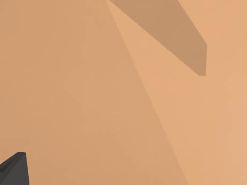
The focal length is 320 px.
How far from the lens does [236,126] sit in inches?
5.63

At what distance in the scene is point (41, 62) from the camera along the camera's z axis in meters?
0.144

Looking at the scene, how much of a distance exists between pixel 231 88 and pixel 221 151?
3.1cm

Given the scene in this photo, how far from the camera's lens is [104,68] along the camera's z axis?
141 millimetres

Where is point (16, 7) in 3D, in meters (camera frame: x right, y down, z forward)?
(-0.046, -0.036, 0.137)

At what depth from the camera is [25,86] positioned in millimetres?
148

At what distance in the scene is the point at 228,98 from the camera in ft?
0.458

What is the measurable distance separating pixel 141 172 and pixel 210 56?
6.4 centimetres

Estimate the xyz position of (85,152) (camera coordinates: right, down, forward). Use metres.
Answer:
(-0.018, 0.029, 0.155)

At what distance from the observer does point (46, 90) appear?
0.147 meters

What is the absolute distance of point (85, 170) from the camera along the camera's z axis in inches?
6.21

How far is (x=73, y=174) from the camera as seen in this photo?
159 millimetres
